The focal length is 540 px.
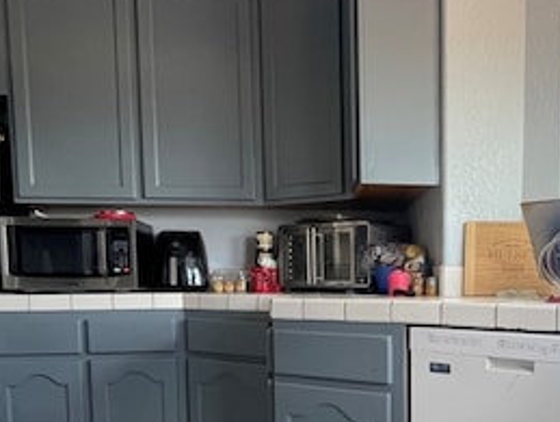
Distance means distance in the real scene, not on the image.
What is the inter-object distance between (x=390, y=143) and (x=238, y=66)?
1.03m

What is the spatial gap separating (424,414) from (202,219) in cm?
184

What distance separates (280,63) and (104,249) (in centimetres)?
111

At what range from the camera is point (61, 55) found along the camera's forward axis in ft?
9.26

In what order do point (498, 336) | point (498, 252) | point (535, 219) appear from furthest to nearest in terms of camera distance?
point (498, 252) > point (535, 219) > point (498, 336)

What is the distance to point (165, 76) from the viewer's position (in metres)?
2.78

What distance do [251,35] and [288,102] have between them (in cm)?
36

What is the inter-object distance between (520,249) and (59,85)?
83.7 inches

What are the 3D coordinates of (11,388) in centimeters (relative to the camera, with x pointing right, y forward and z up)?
(-103, 238, -74)

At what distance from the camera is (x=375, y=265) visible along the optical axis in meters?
2.09

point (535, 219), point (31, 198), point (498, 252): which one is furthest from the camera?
point (31, 198)

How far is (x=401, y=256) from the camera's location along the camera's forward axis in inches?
81.0

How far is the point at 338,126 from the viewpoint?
2473 millimetres

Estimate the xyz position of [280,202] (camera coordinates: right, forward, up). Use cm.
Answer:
(4, 263, 2)

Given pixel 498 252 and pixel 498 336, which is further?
pixel 498 252

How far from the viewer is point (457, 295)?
181cm

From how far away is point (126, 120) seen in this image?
279 centimetres

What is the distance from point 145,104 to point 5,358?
123 centimetres

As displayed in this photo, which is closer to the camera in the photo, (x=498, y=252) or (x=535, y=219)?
(x=535, y=219)

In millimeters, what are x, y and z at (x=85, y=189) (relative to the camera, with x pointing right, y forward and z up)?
(-810, 2762, 52)

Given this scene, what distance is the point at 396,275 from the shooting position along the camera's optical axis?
1921 mm

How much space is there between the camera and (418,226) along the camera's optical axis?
88.2 inches
